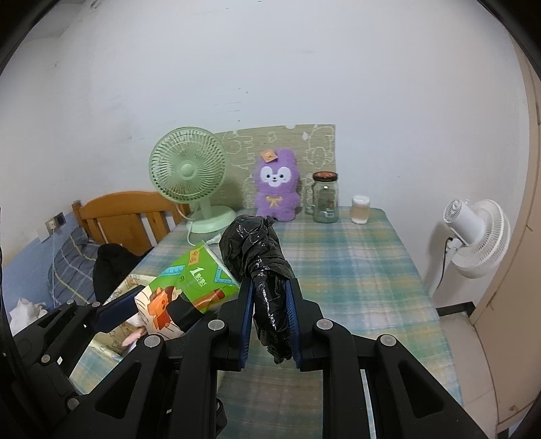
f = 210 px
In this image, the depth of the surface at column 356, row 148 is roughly 57.4cm.
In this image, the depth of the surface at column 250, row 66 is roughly 49.3cm.
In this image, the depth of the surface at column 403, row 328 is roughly 26.2cm.
